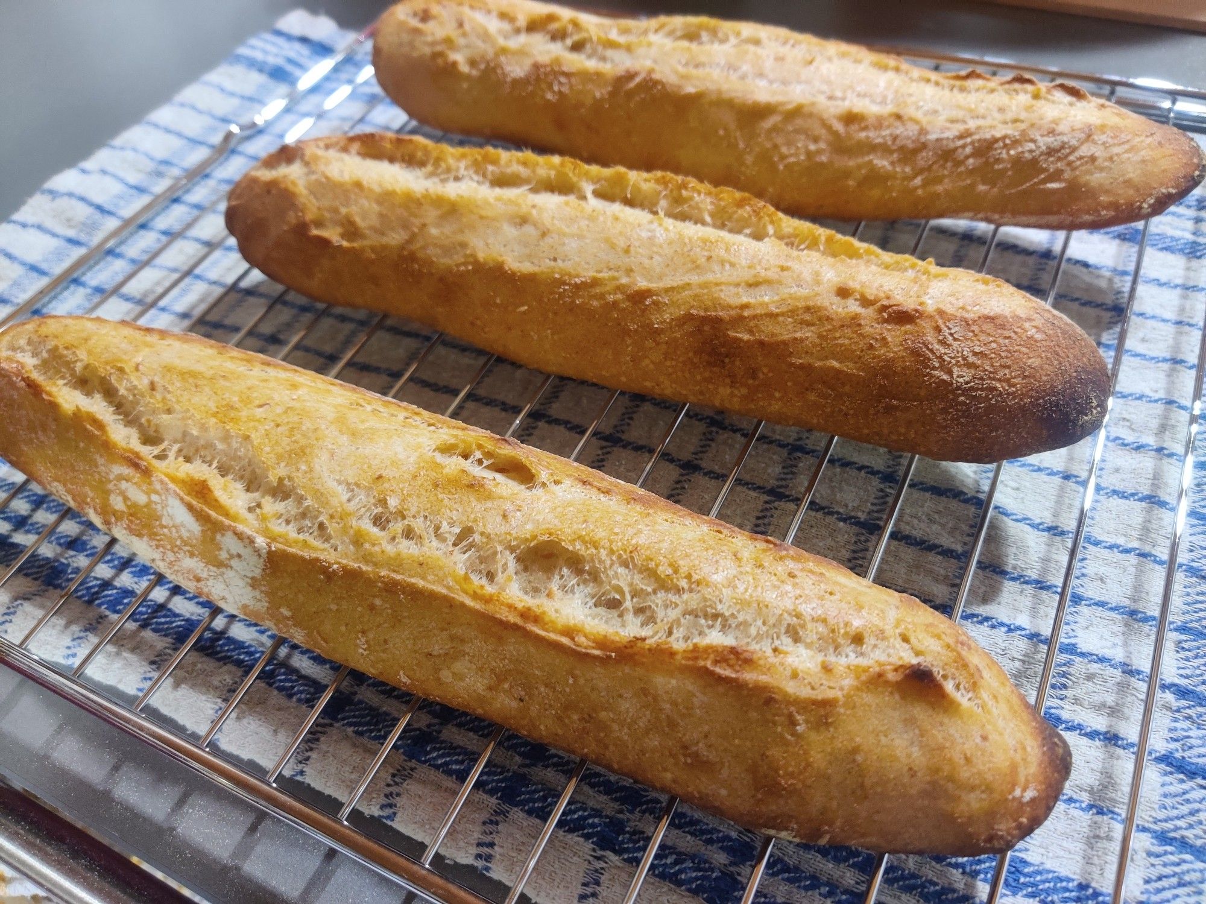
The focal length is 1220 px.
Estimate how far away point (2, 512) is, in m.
0.450
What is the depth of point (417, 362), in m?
0.480
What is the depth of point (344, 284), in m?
0.482
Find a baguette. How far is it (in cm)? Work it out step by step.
Location: (673, 290)
Edges: (239, 188), (1101, 399)
Span in pixels = √((1101 - 239)² + (399 - 188)²) = 887 px
True span ≈ 32.0 cm
Depth = focal length · true span / span in pixels = 1220 · 32.0 / 887 = 44.0 cm
